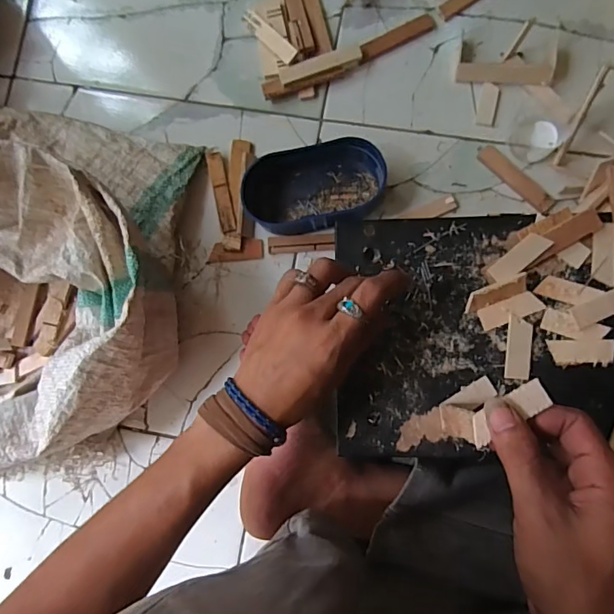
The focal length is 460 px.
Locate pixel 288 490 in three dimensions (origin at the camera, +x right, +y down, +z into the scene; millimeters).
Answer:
(-17, 172, 426)

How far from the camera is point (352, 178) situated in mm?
550

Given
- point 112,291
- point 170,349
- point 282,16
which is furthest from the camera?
point 282,16

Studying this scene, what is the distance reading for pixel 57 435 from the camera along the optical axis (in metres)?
0.436

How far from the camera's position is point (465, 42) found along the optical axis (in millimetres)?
543

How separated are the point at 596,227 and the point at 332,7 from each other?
1.335 ft

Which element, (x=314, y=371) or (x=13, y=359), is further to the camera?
(x=13, y=359)

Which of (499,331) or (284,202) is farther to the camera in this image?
(284,202)

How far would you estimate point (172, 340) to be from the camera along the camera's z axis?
0.515m

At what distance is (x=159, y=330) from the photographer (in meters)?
0.501

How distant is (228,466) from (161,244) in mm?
311

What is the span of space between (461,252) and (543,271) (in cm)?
6.8

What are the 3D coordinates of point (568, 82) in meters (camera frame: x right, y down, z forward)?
(0.294, -0.251, 0.534)

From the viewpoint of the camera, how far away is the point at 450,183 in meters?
0.537

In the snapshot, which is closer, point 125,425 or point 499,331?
point 499,331

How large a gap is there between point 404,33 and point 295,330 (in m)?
0.433

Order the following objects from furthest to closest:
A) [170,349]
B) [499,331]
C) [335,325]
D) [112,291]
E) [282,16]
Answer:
[282,16]
[170,349]
[112,291]
[499,331]
[335,325]

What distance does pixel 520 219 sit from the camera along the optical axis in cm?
39.4

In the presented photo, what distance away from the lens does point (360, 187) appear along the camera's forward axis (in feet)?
1.778

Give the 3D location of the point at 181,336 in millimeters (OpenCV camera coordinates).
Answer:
(-146, 35, 543)

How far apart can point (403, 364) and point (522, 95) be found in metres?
0.359

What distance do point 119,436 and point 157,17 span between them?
1.683ft

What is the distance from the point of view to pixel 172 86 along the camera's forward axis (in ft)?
1.928
